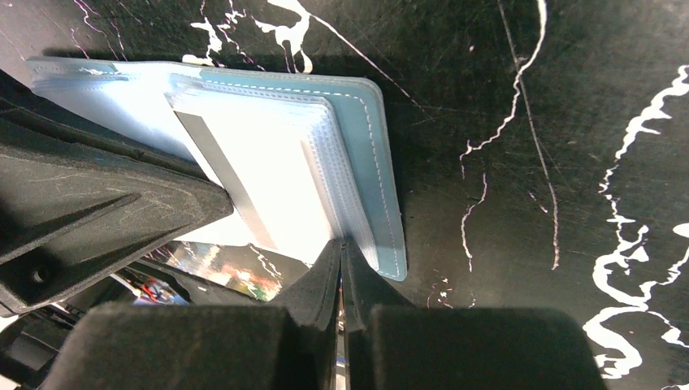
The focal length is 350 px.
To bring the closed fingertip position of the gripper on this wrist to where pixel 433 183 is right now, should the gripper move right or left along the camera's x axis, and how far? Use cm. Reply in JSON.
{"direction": "right", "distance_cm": 3.0}

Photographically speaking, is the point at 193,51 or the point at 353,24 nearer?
the point at 353,24

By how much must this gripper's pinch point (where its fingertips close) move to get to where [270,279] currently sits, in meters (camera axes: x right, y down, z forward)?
(-0.050, 0.037, 0.098)

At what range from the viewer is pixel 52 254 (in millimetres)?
130

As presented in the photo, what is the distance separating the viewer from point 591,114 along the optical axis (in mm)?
76

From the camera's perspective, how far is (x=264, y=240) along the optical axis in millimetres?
173

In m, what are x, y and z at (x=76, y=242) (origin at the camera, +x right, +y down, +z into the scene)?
(-0.101, 0.016, 0.131)

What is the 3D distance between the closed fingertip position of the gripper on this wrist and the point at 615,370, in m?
0.133

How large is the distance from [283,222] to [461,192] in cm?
7.6

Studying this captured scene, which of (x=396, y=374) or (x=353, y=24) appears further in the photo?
(x=353, y=24)

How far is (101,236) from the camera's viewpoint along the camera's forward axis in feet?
0.438

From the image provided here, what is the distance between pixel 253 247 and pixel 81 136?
4.40 inches

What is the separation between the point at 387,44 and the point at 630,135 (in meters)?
0.057

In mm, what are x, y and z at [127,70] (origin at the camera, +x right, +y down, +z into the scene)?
(-78, -46, 125)

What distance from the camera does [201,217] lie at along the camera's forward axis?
146mm

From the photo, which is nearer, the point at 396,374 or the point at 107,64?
the point at 396,374

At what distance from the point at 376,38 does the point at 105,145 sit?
11.0 cm

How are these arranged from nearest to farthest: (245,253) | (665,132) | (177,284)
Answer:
(665,132)
(245,253)
(177,284)

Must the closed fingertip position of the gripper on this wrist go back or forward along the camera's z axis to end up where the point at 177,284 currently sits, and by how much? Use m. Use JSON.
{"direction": "forward", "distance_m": 0.247}

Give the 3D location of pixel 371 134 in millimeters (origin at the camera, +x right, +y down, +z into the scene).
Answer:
(8, -18, 101)

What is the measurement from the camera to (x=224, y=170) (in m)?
0.137

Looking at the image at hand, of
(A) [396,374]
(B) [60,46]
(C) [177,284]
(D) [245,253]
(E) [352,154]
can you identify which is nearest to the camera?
(A) [396,374]

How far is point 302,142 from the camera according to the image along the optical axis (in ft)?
0.349

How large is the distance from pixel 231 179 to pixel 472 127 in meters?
0.093

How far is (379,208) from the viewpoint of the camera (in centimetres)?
12.6

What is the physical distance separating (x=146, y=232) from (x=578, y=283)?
162mm

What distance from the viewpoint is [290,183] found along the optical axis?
0.126 m
